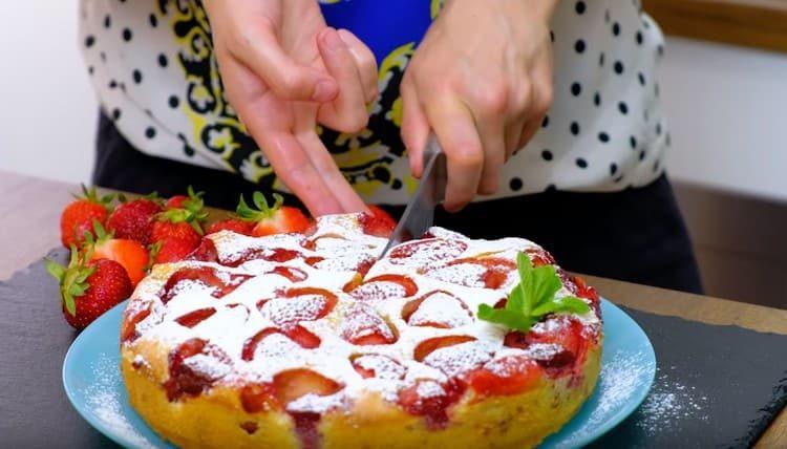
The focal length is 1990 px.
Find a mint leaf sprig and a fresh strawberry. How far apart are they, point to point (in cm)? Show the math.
Mint leaf sprig: at (532, 298), depth ≈ 98.5 cm
Fresh strawberry: at (89, 287), depth ≈ 111.1 cm
Gap in the image plane ≈ 23.8 cm
Depth gap = 111.1 - 98.5 = 12.6 cm
Distance = √(gap in the image plane² + depth gap²) = √(23.8² + 12.6²) = 26.9 cm
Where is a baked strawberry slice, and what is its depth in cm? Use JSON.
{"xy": [475, 272], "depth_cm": 103.5}
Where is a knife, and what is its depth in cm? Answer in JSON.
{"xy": [422, 197], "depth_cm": 112.0}
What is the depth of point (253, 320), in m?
0.978
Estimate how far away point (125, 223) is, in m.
1.210
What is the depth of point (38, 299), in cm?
115.2
